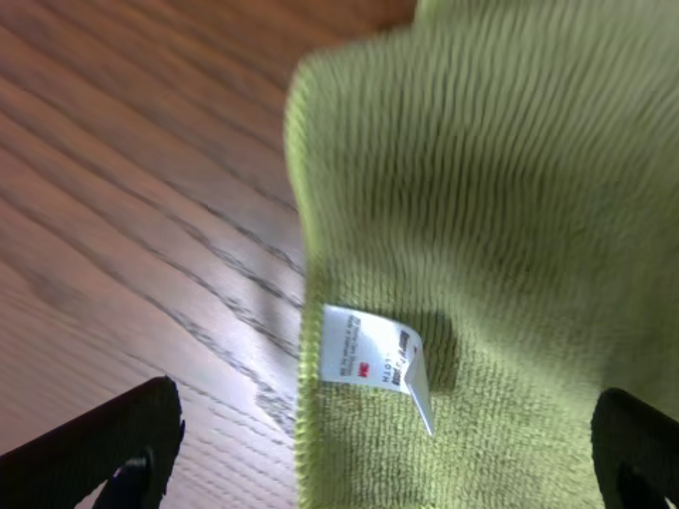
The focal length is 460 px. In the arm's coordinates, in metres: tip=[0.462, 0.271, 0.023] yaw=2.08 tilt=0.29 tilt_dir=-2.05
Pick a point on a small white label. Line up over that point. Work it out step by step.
Small white label: at (371, 347)
Going straight down, the gripper lands at: (400, 369)
Error right in the image ≈ -0.008 m
Error up in the image ≈ 0.007 m
Image right, in the arm's axes = (cos(yaw), sin(yaw)) = (cos(2.08), sin(2.08)) = (-0.487, 0.873)
Image up, in the arm's axes = (-sin(yaw), cos(yaw)) = (-0.873, -0.487)
Move = error right * image right + error up * image up = -0.008 * (-0.487, 0.873) + 0.007 * (-0.873, -0.487) = (-0.002, -0.010) m
Target = tip + move = (0.462, 0.271) + (-0.002, -0.010) = (0.460, 0.261) m
Distance to move = sqrt((-0.002)^2 + (-0.010)^2) = 0.010 m
Lined up before the move (within 0.02 m)? 0.010 < 0.02, so yes
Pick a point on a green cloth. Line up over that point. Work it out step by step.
Green cloth: at (566, 154)
Going straight down, the gripper lands at: (400, 369)
Error right in the image ≈ 0.037 m
Error up in the image ≈ 0.055 m
Image right, in the arm's axes = (cos(yaw), sin(yaw)) = (cos(2.08), sin(2.08)) = (-0.487, 0.873)
Image up, in the arm's axes = (-sin(yaw), cos(yaw)) = (-0.873, -0.487)
Move = error right * image right + error up * image up = 0.037 * (-0.487, 0.873) + 0.055 * (-0.873, -0.487) = (-0.066, 0.006) m
Target = tip + move = (0.462, 0.271) + (-0.066, 0.006) = (0.396, 0.277) m
Distance to move = sqrt((-0.066)^2 + 0.006^2) = 0.066 m
Lined up before the move (within 0.02 m)? 0.066 >= 0.02, so no
